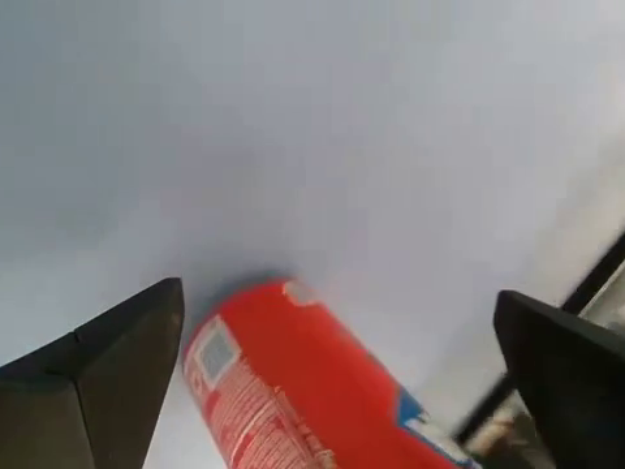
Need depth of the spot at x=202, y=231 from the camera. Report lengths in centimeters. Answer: I'd estimate 13.3 cm.
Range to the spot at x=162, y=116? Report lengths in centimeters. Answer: Depth: 10.6 cm.
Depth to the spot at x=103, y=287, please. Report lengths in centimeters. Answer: 12.3 cm.
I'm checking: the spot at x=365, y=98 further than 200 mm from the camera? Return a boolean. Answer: False
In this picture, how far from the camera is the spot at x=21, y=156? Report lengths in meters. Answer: Close to 0.093 m.
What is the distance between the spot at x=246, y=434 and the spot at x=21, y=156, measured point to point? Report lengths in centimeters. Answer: Best guess: 9.4 cm.
